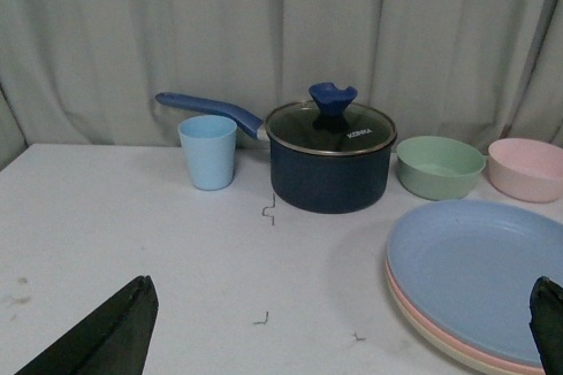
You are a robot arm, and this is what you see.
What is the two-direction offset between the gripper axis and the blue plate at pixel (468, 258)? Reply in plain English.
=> To line the gripper up with the blue plate at pixel (468, 258) in its own frame, it should move 18.2 cm to the right and 24.8 cm down.
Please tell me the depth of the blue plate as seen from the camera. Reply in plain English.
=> The camera sees the blue plate at a depth of 49.6 cm.
